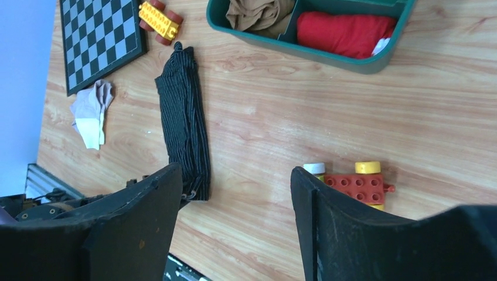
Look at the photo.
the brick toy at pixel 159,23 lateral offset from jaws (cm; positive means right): -16
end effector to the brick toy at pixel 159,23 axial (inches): 15
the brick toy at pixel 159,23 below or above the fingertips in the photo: above
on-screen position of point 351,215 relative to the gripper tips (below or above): below
